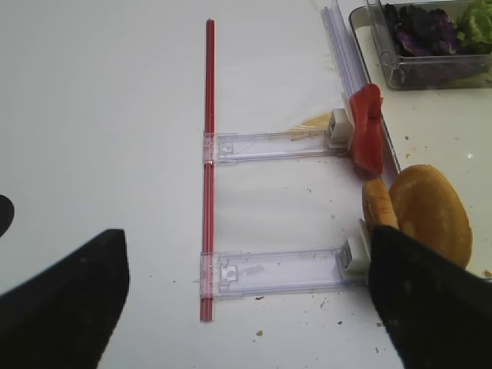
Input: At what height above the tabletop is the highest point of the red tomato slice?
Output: It reaches 2.6 inches.
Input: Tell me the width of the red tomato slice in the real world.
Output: The red tomato slice: about 0.9 inches.
